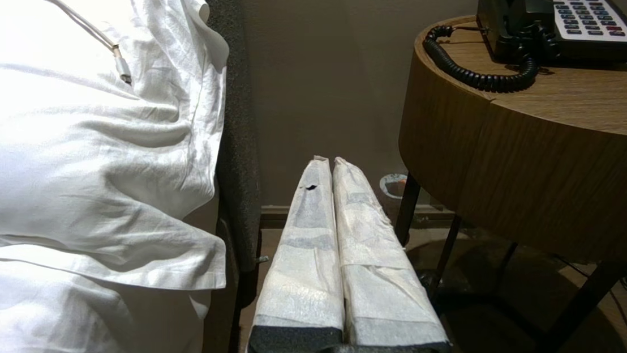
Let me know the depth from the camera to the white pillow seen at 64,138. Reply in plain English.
Looks like 27.1 cm.
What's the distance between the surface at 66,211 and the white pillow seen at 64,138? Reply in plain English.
The distance is about 5.7 cm.
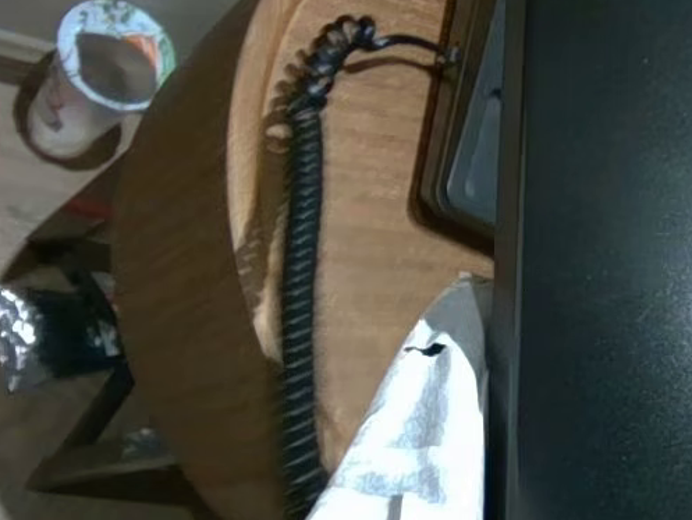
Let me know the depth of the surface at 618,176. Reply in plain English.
Looks like 9.2 cm.
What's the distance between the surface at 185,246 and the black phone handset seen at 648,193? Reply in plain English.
The distance is about 36.0 cm.
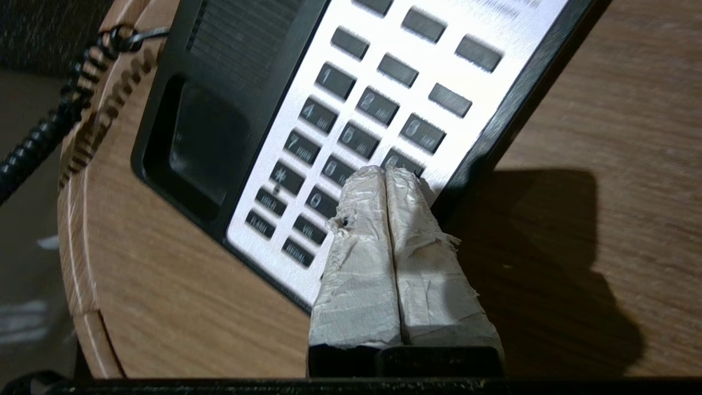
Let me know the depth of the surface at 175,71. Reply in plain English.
Looks like 16.5 cm.
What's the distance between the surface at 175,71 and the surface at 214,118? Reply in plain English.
The distance is about 2.9 cm.
